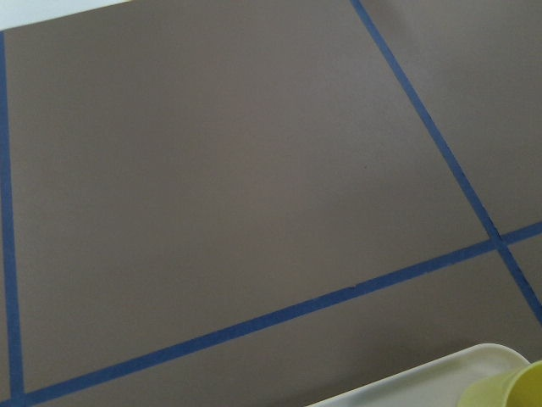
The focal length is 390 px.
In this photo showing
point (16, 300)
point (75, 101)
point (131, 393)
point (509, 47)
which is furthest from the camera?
point (509, 47)

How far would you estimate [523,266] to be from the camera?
1.079ft

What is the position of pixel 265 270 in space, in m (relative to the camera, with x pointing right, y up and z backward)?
(-0.005, -0.054, -0.329)

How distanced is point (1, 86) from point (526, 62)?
1.823 ft

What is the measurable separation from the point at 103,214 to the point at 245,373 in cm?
18.4

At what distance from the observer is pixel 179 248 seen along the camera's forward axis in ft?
1.106

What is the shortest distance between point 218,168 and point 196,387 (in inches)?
7.35

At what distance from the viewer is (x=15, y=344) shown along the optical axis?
30.6cm

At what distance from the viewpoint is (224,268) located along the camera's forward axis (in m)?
0.330

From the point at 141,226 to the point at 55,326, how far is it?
10.2 cm

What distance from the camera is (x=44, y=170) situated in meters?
0.369

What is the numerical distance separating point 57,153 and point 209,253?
0.599ft

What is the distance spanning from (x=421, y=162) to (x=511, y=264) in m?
0.116

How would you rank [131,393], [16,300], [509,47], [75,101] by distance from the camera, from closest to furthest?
[131,393] < [16,300] < [75,101] < [509,47]

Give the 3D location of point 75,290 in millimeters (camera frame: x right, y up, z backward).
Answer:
(-160, -69, -323)

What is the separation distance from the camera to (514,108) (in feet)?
1.293

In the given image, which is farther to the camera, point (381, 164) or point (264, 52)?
point (264, 52)

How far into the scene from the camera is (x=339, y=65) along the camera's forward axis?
1.372 feet

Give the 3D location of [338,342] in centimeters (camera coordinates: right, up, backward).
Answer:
(5.2, -10.6, -30.5)

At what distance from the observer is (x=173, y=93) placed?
1.327 ft

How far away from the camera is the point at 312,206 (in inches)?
13.88

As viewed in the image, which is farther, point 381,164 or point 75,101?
point 75,101

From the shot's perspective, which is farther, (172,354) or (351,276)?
(351,276)
